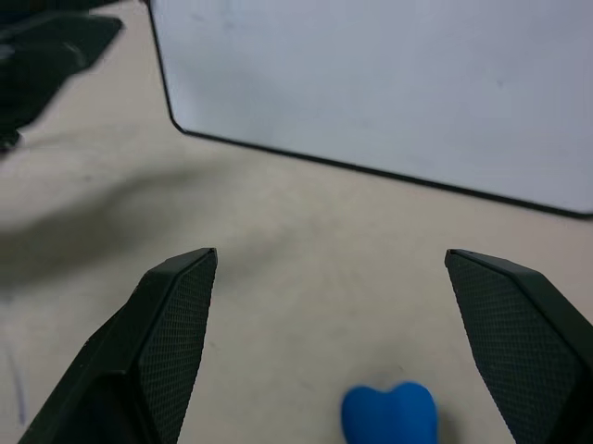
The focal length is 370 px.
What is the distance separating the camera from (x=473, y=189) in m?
0.22

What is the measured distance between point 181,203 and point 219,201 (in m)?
0.02

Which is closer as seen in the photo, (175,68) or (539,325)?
(539,325)

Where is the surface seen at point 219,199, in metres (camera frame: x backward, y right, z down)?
(-0.237, -0.047, -0.015)

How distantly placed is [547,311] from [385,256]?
0.13m

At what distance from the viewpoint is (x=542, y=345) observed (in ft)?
0.21

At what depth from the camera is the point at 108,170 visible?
0.26 metres

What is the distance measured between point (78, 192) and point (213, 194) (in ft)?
0.31

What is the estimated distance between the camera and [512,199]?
21.1 cm

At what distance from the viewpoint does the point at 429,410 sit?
0.13 m

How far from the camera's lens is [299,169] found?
255 mm

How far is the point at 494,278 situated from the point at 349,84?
0.536ft

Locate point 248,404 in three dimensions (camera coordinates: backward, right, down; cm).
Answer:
(-14.3, -1.7, 7.2)

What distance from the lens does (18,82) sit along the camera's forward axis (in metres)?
0.13

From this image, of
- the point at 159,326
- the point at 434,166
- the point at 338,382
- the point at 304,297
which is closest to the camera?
the point at 159,326

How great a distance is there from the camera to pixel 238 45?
8.91 inches

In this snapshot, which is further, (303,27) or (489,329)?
(303,27)

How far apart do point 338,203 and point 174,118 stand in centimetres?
14.9

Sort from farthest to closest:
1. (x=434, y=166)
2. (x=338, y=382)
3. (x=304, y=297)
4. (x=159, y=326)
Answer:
(x=434, y=166) > (x=304, y=297) > (x=338, y=382) > (x=159, y=326)

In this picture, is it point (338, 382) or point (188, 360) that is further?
point (338, 382)

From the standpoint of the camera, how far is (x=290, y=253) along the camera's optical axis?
0.20 meters

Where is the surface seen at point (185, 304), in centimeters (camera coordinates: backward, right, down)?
(-7.8, -2.3, 1.8)

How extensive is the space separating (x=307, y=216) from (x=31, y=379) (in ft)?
0.52
